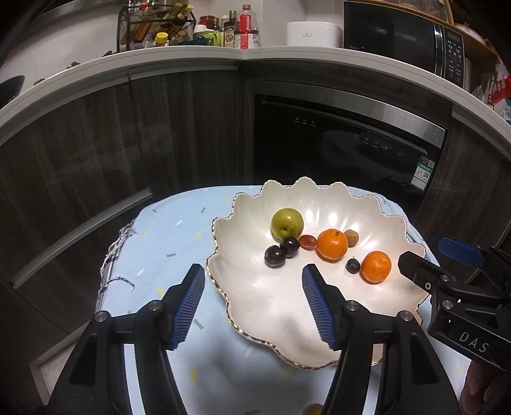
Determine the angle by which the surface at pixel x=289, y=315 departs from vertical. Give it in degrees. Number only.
85
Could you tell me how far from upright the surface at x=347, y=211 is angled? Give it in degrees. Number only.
37
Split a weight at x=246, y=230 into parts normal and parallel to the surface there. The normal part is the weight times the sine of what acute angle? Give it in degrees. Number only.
38
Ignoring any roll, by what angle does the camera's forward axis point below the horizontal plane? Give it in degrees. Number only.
37
